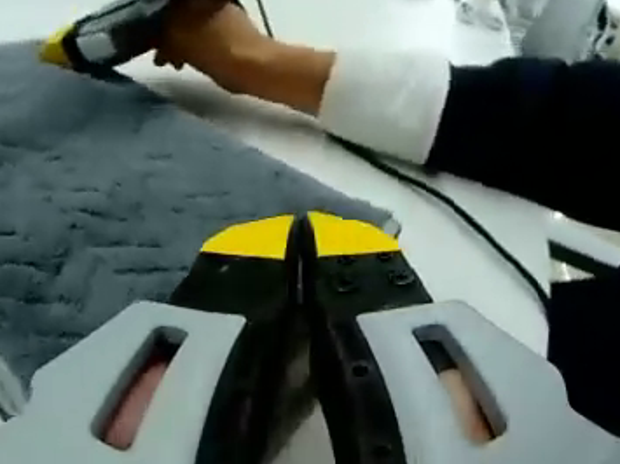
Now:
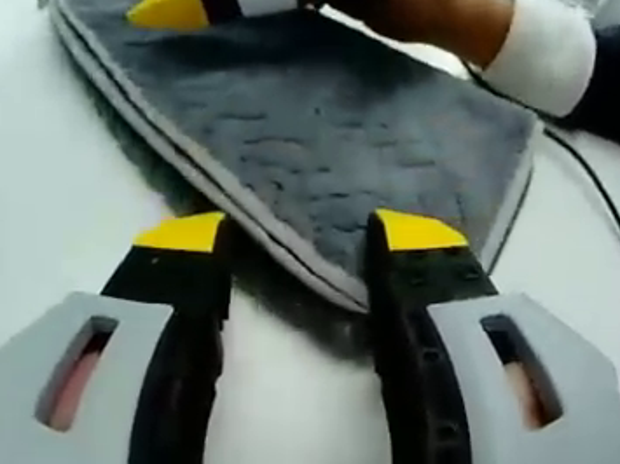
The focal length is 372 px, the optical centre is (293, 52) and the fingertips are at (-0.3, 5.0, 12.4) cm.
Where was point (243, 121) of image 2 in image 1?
out of view
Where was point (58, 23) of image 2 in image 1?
out of view
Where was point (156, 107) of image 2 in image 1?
out of view
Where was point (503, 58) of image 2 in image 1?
[331, 108]
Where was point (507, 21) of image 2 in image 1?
[326, 71]
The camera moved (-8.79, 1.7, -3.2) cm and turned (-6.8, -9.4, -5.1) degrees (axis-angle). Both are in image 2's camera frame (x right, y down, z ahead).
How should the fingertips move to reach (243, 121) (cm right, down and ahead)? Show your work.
In image 1: out of view, so can't triangulate
Estimated depth ≈ 16.2 cm
Right of the camera = (x - centre x) * depth / focal length = (243 - 293) * 16.2 / 372 = -2.2 cm
Down from the camera = (y - centre y) * depth / focal length = (121 - 52) * 16.2 / 372 = 3.0 cm
Offset = (right, down, depth) - fingertips = (-2.2, 3.0, 16.2) - (-0.3, 5.0, 12.4) = (-1.9, -2.0, 3.8) cm
Between the fingers? no
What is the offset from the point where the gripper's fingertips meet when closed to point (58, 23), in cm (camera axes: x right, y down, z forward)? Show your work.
In image 1: out of view, so can't triangulate
Estimated depth ≈ 23.4 cm
Right of the camera ≈ -17.3 cm
Down from the camera ≈ -2.1 cm
Offset = (right, down, depth) - fingertips = (-17.3, -2.1, 23.4) - (-0.3, 5.0, 12.4) = (-17.0, -7.1, 11.0) cm
Between the fingers? no
